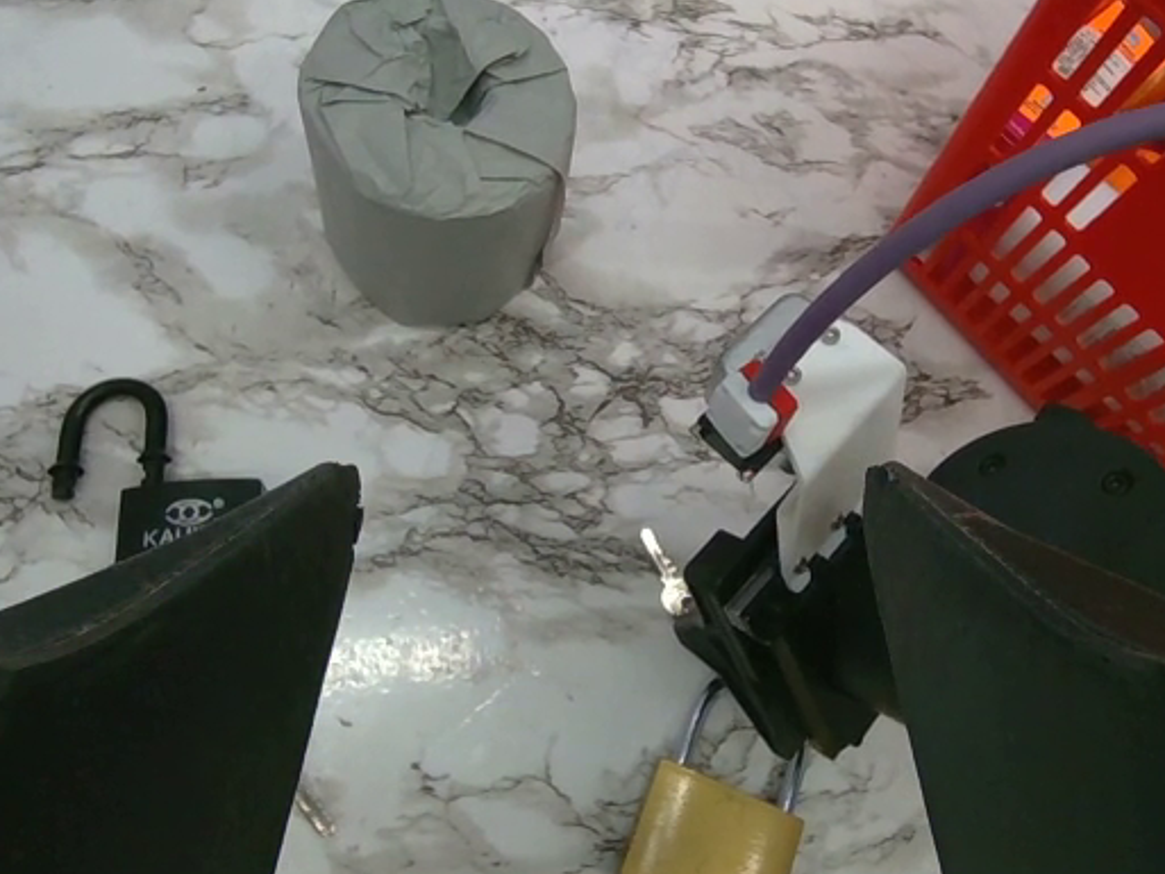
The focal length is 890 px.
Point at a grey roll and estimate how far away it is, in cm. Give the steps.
Position in the image: (437, 96)
Endpoints: (316, 176), (572, 125)
Size in pixels = √((572 − 316)² + (176 − 125)²) = 261 px
Real size ≈ 10.2 cm
Depth = focal length × real size ÷ size in pixels = 890 × 10.2 ÷ 261 = 34.8 cm
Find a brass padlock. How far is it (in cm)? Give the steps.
Position in the image: (714, 845)
Endpoints: (655, 781), (802, 830)
Size in pixels = √((802 − 655)² + (830 − 781)²) = 155 px
Real size ≈ 6.4 cm
Depth = focal length × real size ÷ size in pixels = 890 × 6.4 ÷ 155 = 36.7 cm
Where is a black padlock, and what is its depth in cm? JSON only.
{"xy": [164, 509], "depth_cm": 34.5}
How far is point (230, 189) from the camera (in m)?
0.428
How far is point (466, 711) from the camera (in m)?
0.365
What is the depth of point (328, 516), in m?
0.136
